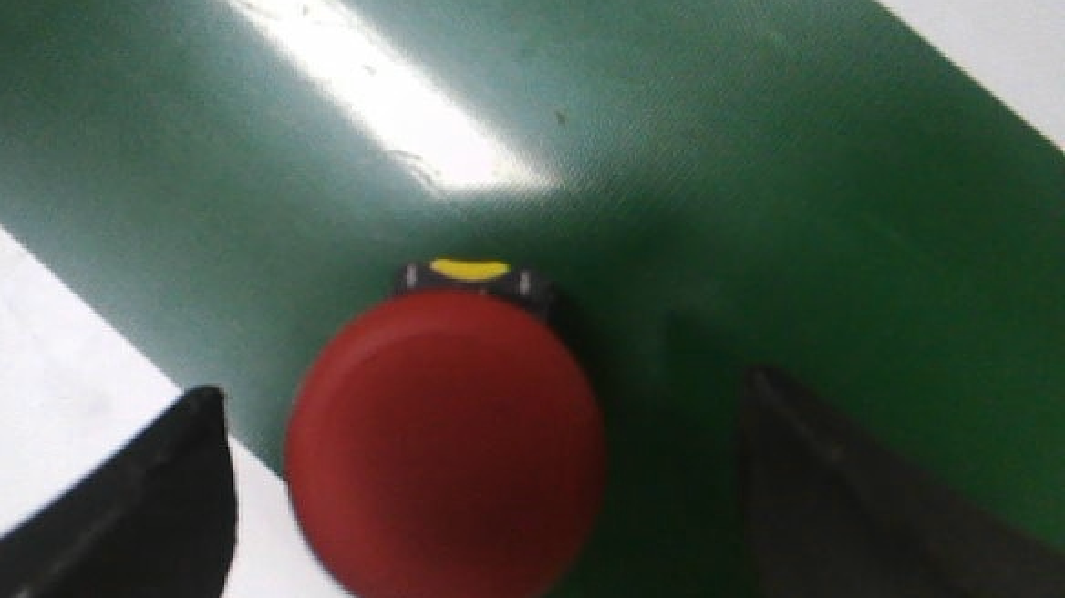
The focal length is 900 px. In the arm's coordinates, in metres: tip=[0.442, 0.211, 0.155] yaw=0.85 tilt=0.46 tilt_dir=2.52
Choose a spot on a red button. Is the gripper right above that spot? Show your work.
Red button: pixel (447, 458)
Going straight down, the gripper lands at: (499, 444)
Gap right in the image: about -0.006 m
Gap up in the image: about -0.002 m
Image right, in the arm's axes = (cos(yaw), sin(yaw)) = (cos(0.85), sin(0.85)) = (0.660, 0.751)
Image up, in the arm's axes = (-sin(yaw), cos(yaw)) = (-0.751, 0.660)
Move = gap right * image right + gap up * image up = -0.006 * (0.660, 0.751) + (-0.002) * (-0.751, 0.660) = (-0.002, -0.006) m
New position = tip + move = (0.442, 0.211) + (-0.002, -0.006) = (0.440, 0.205) m
Length of the move = sqrt((-0.002)^2 + (-0.006)^2) = 0.006 m
Lined up (within 0.02 m)? 0.006 < 0.02, so yes
